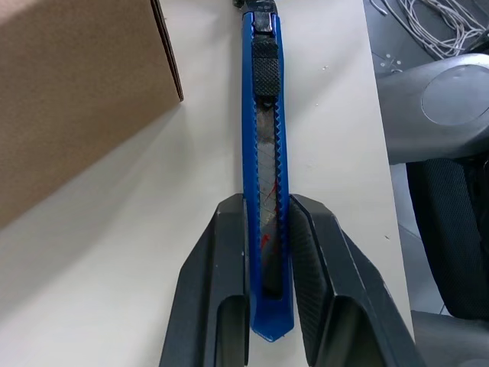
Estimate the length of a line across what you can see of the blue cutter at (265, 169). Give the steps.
True size ≈ 1.6 cm
Edges: (242, 171), (287, 169)
Apparent size = √((287 - 242)² + (171 - 169)²) = 45 px
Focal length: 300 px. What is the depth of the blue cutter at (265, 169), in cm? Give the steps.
Depth = focal length · true size / apparent size = 300 · 1.6 / 45 = 10.7 cm
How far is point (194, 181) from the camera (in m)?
0.122
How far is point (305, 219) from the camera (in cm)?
7.8
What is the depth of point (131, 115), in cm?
10.9
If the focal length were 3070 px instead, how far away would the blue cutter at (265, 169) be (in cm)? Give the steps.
Depth = focal length · true size / apparent size = 3070 · 1.6 / 45 = 109.2 cm
